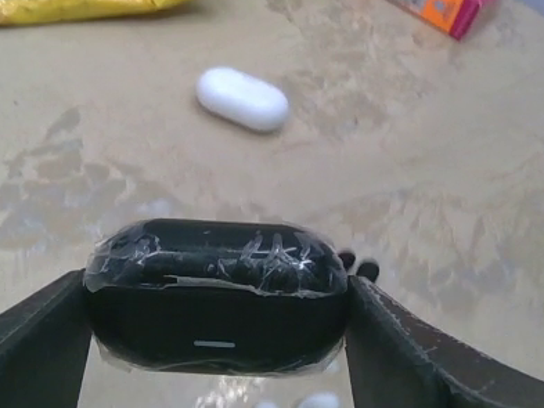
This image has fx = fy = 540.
Where along the depth axis is the point at 175,29, counting from the camera in centimeters?
43.4

the depth at the point at 309,403 in centimeters?
25.0

Please tell me the depth of the point at 539,204 as seen from the camera. In centimeters, please.
40.3

Give the depth of the point at 230,187 relative to the camera. In centimeters, please.
33.8

